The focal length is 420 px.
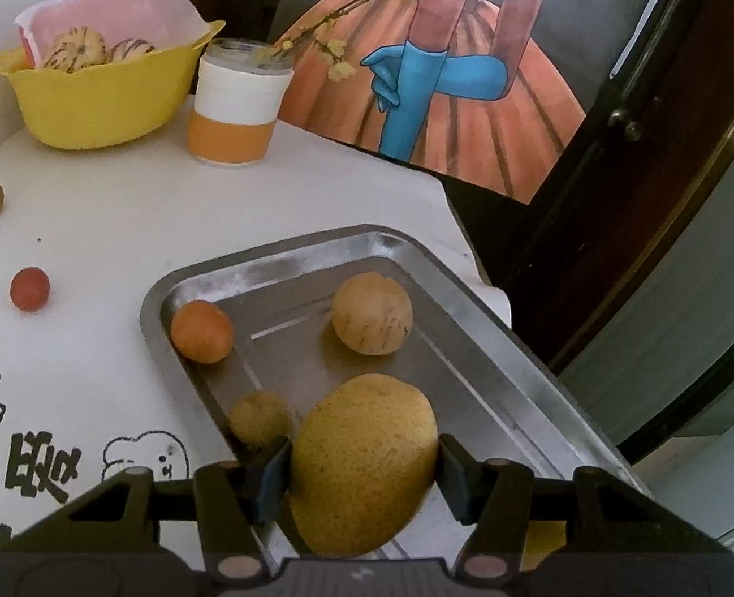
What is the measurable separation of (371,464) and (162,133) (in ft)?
1.286

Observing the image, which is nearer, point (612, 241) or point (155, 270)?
point (155, 270)

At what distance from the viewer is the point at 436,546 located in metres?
0.166

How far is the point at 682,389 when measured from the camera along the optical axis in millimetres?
540

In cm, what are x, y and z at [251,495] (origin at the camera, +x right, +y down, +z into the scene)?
(-2.7, 4.6, 8.8)

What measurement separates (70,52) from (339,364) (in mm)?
301

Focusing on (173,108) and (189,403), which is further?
(173,108)

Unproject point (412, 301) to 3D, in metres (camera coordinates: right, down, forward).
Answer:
(0.031, 0.002, 0.286)

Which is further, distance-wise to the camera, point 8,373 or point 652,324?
point 652,324

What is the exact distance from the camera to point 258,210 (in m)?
0.317

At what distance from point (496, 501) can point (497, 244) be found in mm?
899

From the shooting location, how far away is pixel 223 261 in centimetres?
23.9

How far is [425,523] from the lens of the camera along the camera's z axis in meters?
0.173

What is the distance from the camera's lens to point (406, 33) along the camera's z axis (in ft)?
1.933

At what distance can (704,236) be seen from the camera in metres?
0.544

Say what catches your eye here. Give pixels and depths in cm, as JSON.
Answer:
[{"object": "table", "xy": [133, 223], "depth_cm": 25.7}, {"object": "snack bowl", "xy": [99, 93], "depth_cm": 24.4}, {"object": "painted dress poster", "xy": [433, 64], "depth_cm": 63.1}]

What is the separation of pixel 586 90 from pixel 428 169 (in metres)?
0.365

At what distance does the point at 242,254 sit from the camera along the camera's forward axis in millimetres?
247
